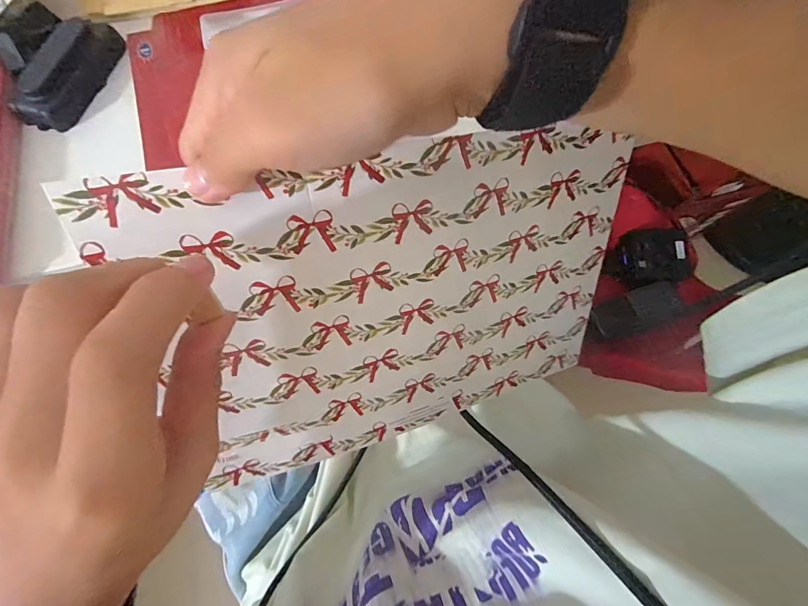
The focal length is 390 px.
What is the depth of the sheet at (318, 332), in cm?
20.8
